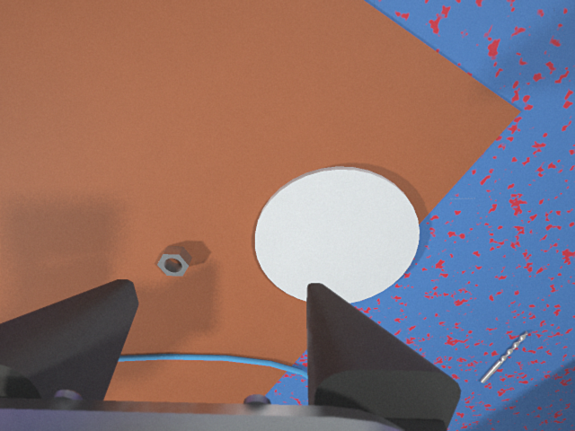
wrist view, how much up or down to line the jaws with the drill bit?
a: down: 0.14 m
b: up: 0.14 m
a: down: 0.14 m
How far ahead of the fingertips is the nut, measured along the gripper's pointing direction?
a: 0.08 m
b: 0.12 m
a: 0.08 m
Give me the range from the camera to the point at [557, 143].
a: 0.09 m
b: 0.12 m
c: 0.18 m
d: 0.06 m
c: 0.18 m
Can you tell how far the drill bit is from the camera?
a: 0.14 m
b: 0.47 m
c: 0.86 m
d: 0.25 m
d: 0.25 m
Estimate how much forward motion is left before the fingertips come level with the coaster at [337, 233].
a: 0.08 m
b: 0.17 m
a: 0.08 m
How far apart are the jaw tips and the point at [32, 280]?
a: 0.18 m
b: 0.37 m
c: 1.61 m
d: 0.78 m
a: 0.18 m
